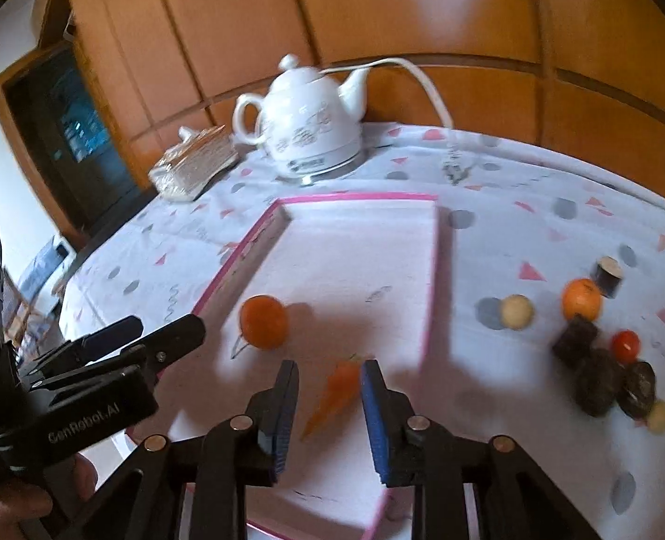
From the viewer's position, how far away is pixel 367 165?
1.388 ft

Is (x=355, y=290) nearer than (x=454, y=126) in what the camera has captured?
Yes

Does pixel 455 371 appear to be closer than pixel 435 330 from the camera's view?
Yes

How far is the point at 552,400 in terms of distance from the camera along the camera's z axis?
0.136 m

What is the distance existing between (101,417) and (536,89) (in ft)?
1.751

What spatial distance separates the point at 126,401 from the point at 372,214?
0.278m

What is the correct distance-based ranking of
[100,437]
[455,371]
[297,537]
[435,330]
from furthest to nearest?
[435,330], [455,371], [297,537], [100,437]

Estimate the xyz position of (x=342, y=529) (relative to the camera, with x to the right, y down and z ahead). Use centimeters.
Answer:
(0.6, 14.5, 11.3)

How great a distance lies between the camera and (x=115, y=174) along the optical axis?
301.2cm

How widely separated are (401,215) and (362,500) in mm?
256

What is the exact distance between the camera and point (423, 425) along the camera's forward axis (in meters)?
0.074

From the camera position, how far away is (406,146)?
0.438 m

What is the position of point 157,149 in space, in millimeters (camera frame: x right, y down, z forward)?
(-682, -488, 916)

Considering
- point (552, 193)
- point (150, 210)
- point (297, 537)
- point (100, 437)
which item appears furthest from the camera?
point (150, 210)

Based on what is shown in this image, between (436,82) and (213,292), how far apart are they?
0.431 meters

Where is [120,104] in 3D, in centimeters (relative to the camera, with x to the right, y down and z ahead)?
(-88.4, -72.5, 82.1)

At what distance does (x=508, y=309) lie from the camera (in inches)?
7.00

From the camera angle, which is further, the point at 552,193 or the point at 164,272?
the point at 164,272

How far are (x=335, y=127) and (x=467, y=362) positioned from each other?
0.339m

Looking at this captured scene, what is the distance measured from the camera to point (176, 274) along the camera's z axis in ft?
1.122

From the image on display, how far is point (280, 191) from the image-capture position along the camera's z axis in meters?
0.422

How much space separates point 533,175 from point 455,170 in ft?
0.399

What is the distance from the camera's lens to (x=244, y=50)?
46.5cm
